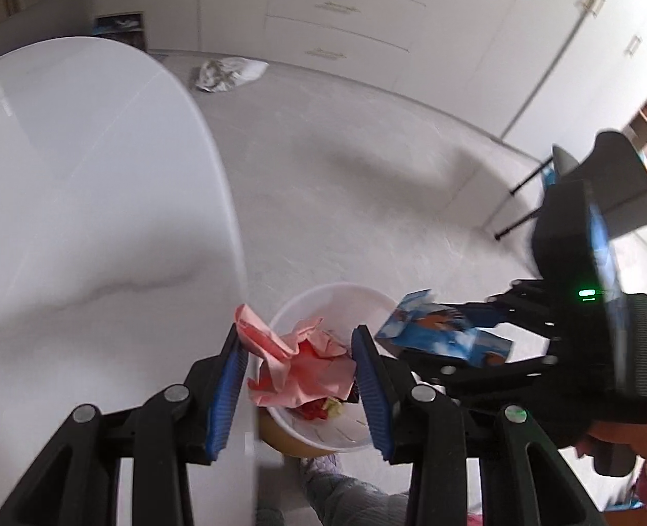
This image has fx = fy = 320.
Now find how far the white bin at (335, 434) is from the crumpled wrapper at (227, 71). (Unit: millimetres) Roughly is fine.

about 1685 millimeters

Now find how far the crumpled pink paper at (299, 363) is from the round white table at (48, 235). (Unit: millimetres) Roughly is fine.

about 244 millimeters

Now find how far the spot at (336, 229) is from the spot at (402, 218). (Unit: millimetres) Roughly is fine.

about 306 millimeters

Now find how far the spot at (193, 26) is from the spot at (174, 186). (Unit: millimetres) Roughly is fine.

about 1866 millimeters

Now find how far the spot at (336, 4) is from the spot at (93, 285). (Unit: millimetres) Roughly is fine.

about 1725 millimeters

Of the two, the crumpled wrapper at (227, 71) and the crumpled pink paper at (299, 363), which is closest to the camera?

the crumpled pink paper

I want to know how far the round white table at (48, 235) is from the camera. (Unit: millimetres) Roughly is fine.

about 193 millimeters

